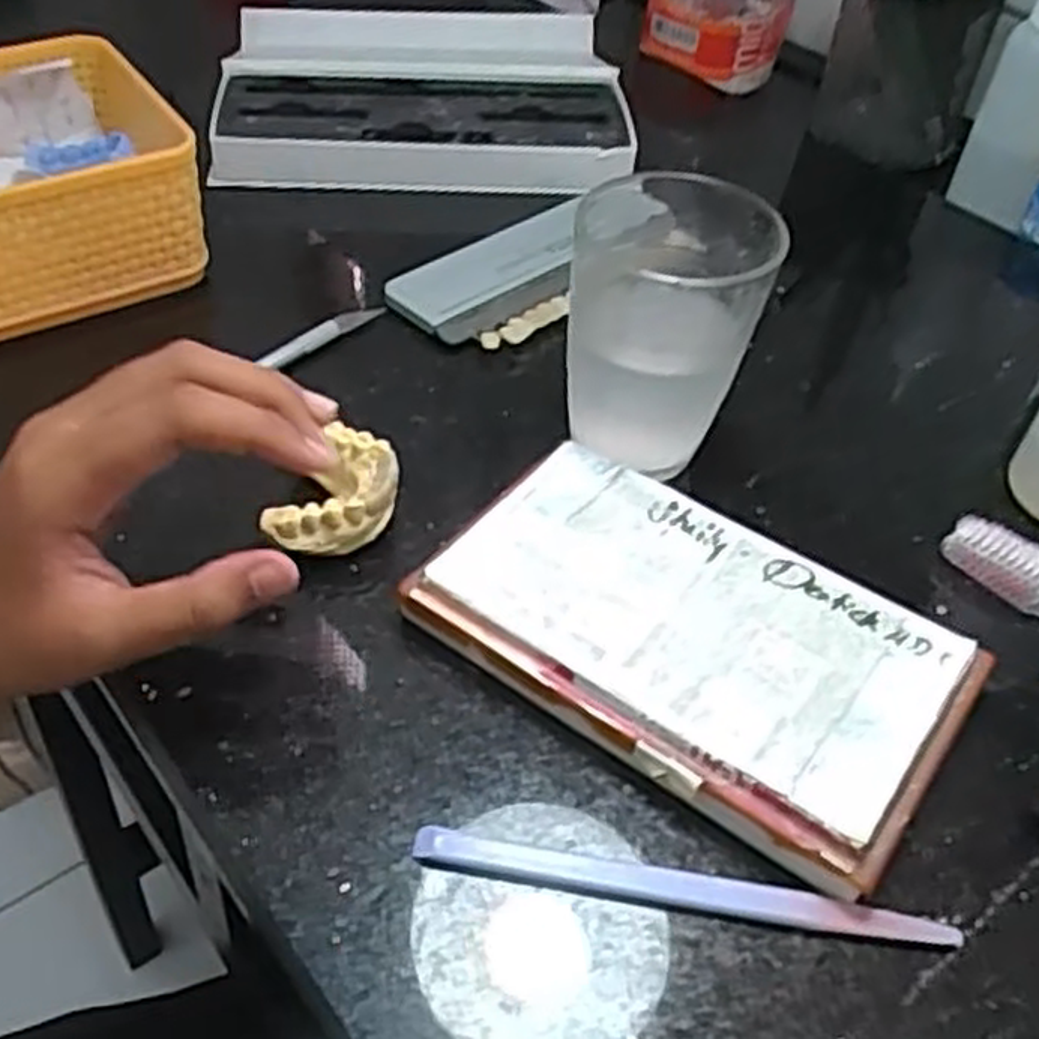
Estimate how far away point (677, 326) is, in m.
0.34
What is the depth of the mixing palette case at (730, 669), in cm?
32.7
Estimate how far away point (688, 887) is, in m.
0.28
